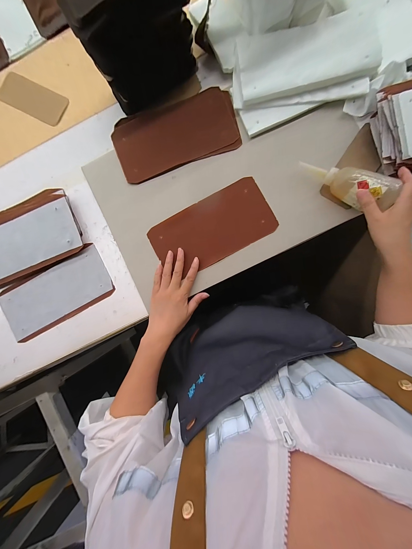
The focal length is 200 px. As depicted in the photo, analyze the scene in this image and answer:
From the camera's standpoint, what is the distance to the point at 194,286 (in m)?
0.42

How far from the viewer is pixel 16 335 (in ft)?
1.48

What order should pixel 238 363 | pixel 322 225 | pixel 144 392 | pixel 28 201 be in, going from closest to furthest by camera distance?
pixel 238 363 → pixel 144 392 → pixel 322 225 → pixel 28 201

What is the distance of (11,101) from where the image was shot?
0.47 m

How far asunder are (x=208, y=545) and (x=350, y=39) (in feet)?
2.37

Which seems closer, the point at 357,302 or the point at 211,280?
the point at 211,280

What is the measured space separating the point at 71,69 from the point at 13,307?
0.55 metres

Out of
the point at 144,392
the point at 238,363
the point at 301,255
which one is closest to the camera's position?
the point at 238,363

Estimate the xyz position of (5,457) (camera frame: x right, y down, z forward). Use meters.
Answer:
(-0.985, 0.897, 1.006)

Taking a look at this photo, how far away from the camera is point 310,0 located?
37.2 cm

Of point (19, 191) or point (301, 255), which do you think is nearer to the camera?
point (19, 191)

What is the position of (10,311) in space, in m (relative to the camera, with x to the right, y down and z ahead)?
(-0.434, 0.083, 0.456)

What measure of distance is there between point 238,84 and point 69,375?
0.88m

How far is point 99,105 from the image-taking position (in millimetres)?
460

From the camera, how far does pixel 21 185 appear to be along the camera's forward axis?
464mm

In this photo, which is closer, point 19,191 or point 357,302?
point 19,191

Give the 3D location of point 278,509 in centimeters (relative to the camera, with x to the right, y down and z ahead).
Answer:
(5.3, 17.3, 15.1)

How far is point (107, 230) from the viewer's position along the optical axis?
0.45 m

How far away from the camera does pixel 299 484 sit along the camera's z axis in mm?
159

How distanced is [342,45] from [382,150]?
0.21m

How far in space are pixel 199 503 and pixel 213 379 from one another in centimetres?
11.7

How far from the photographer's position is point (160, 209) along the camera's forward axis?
0.44 m

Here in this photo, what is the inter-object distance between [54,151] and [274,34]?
50.8cm
